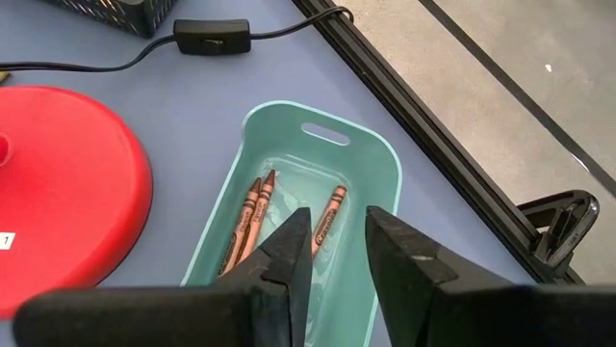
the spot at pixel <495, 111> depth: 4.5 ft
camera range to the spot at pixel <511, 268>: 0.8 ft
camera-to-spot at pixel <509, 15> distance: 5.3 ft
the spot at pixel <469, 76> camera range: 4.6 ft
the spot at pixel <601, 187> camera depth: 4.4 ft
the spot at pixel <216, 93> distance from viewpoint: 0.9 ft
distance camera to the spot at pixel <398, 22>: 4.8 ft
